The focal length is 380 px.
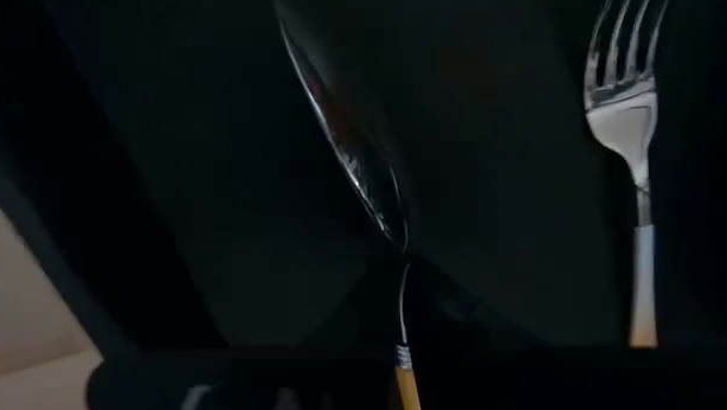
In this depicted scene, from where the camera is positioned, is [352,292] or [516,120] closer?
[352,292]

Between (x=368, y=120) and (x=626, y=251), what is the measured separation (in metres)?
0.10

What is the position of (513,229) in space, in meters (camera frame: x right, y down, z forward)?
(0.047, 0.008, 0.120)

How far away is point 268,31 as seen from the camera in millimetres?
94

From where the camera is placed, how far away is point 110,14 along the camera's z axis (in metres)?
0.09

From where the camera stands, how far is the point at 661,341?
142mm

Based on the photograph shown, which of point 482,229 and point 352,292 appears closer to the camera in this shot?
point 352,292

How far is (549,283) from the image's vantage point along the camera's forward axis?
5.07 inches

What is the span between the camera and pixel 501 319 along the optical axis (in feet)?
0.22

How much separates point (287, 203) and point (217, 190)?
19mm

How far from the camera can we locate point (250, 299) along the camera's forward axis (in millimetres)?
119

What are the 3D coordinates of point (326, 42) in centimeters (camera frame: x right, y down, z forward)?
(-0.9, -4.1, 9.6)

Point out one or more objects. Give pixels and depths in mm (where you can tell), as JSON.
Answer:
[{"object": "orange handle", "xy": [409, 391]}, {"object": "fork", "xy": [626, 108], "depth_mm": 108}]

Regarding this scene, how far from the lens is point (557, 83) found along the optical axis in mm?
105

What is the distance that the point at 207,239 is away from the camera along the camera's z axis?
11.1cm

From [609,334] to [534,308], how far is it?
0.113ft

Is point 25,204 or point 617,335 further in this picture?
point 617,335

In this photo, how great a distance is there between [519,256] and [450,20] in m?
0.07
